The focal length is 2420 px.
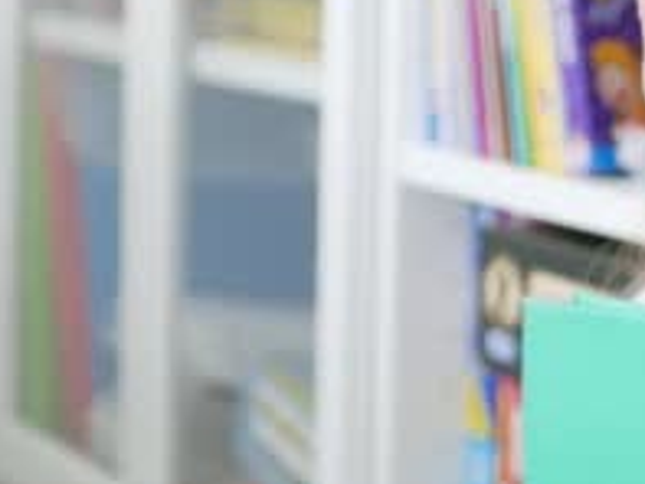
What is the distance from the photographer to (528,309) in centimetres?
110

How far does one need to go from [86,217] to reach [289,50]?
49 centimetres

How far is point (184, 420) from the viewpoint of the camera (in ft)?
7.34

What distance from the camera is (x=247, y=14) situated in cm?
213

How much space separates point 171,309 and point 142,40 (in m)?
0.25

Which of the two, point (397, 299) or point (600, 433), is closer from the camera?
point (600, 433)

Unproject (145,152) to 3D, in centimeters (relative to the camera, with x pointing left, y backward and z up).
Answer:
(16, -225, 8)

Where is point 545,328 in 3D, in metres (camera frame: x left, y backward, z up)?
(-0.10, -1.09, -0.04)

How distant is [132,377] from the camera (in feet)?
7.52

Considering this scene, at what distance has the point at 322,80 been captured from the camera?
1.92 m

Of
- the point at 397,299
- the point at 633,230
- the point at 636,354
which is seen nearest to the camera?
the point at 636,354

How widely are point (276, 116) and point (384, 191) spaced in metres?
0.28

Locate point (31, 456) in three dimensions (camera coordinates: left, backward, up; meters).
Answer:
(0.30, -2.56, -0.22)

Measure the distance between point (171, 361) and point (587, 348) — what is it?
1.20 meters

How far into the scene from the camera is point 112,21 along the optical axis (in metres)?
2.41

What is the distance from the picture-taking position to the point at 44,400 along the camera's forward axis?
2589 mm

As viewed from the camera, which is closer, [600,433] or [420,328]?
[600,433]

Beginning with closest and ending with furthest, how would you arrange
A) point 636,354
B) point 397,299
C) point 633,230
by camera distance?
point 636,354, point 633,230, point 397,299

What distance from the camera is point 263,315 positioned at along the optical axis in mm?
2131

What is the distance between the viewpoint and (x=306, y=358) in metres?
2.04

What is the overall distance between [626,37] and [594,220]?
0.46ft

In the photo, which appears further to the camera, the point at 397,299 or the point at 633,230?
the point at 397,299

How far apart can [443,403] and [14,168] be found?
941mm
